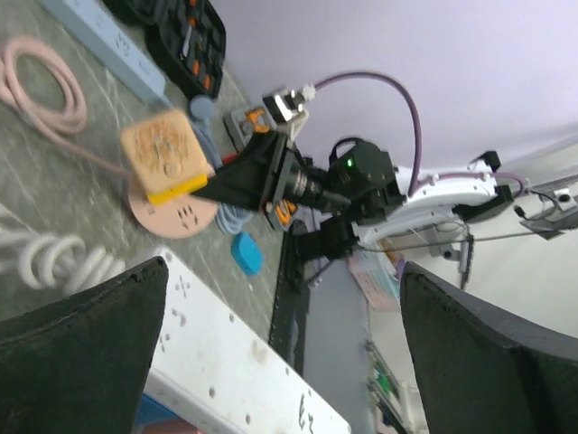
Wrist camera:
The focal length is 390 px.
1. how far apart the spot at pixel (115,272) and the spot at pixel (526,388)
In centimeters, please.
22.4 cm.
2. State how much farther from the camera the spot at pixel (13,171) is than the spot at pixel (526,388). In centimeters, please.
27.8 cm.
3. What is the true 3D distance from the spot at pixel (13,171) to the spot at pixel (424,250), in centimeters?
118.5 cm.
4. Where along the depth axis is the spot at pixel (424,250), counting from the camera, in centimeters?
129.0 cm.
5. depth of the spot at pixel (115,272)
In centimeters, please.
23.5 cm.
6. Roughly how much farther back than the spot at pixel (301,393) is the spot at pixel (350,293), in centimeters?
80.0 cm.
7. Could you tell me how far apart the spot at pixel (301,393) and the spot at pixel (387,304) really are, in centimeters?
100.0 cm.
